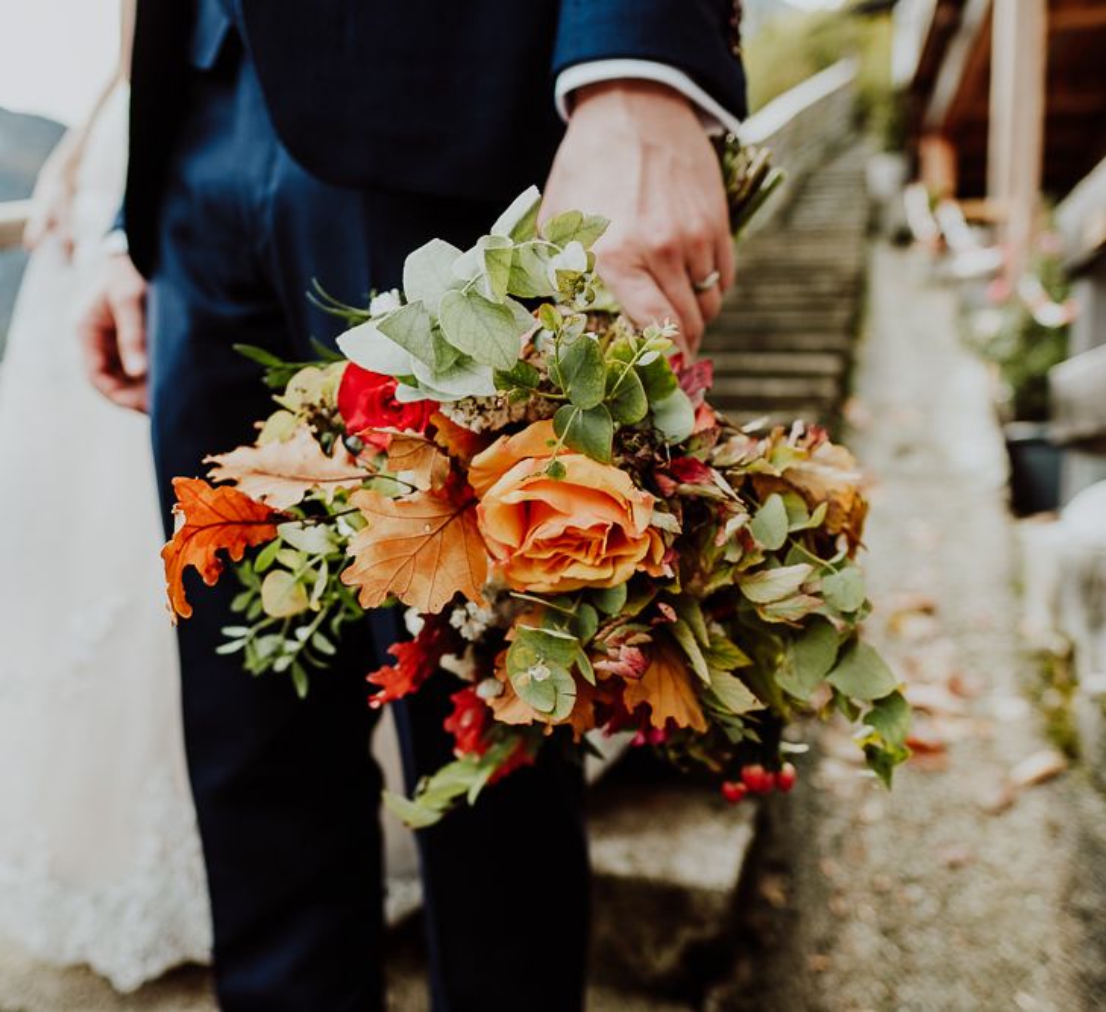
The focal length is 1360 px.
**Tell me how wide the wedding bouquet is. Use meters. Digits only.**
0.326

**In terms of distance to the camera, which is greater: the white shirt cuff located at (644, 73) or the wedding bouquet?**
white shirt cuff

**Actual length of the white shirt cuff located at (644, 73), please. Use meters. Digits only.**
0.091

